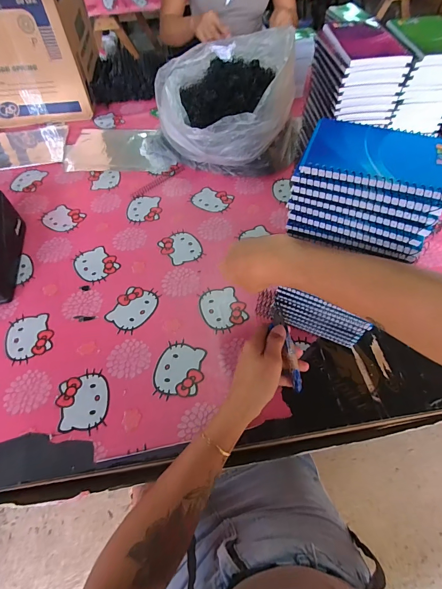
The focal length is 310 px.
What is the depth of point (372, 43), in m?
0.426
